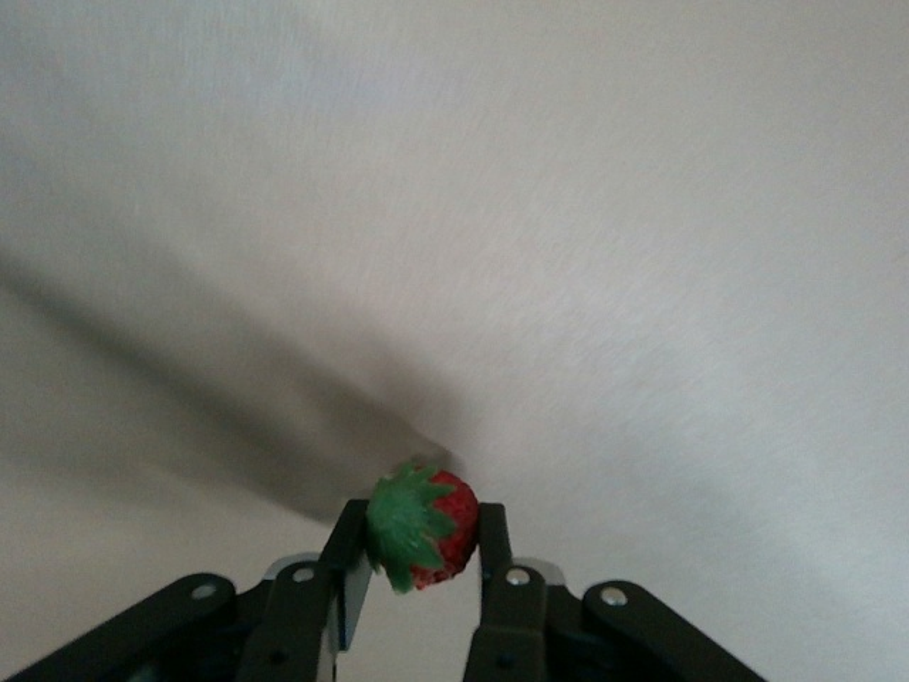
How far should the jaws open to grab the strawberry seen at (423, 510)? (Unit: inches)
1.1 inches.
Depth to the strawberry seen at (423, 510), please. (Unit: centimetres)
13.8 centimetres.
